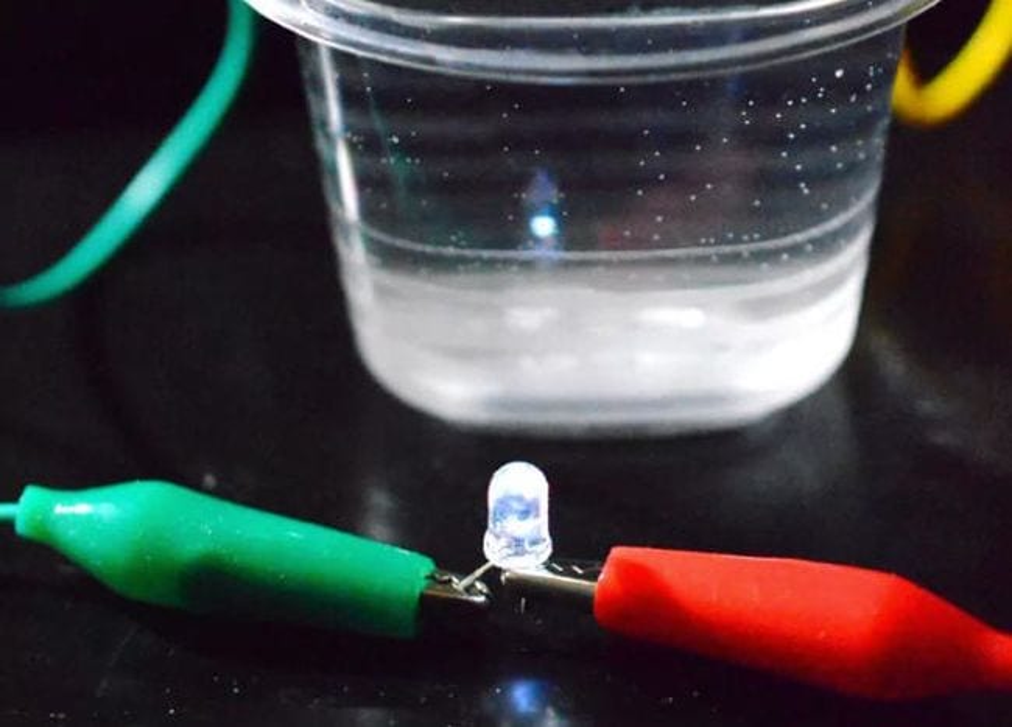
Say the depth of the water in cup. I need it in centimeters.
=> roughly 22.1 centimetres
What's your best estimate of how long the water in cup is? I need it in centimeters.
=> roughly 5.0 centimetres
